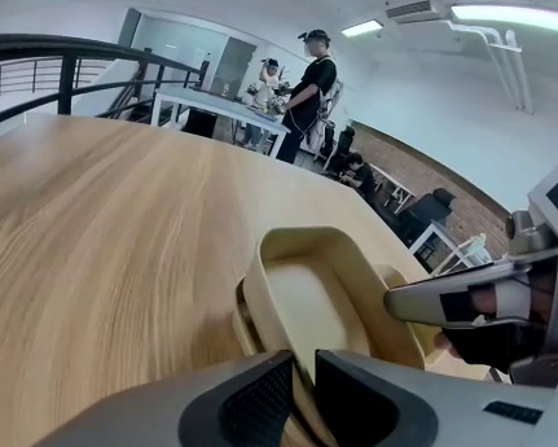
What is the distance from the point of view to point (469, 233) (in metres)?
1.892

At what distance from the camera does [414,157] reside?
287.3 centimetres

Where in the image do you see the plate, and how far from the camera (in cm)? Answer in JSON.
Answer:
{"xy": [313, 302], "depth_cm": 14.5}

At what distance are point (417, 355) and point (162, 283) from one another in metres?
0.237

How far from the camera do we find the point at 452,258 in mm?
1857

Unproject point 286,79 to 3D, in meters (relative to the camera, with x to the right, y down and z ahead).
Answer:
(0.098, -3.322, 4.097)

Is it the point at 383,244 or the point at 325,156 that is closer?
the point at 383,244

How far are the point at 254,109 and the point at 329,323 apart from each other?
2.188 metres

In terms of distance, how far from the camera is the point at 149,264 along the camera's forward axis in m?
0.184

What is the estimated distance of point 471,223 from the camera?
6.176 feet

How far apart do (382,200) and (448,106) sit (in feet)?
6.549

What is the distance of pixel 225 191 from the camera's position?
366mm

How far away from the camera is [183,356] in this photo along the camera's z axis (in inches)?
4.97

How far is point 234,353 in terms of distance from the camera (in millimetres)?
144

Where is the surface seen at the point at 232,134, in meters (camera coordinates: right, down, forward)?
(-0.872, -1.657, 3.539)

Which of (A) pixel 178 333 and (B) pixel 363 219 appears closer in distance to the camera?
(A) pixel 178 333

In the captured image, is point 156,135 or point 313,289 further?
point 156,135

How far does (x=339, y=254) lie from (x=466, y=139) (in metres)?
3.430
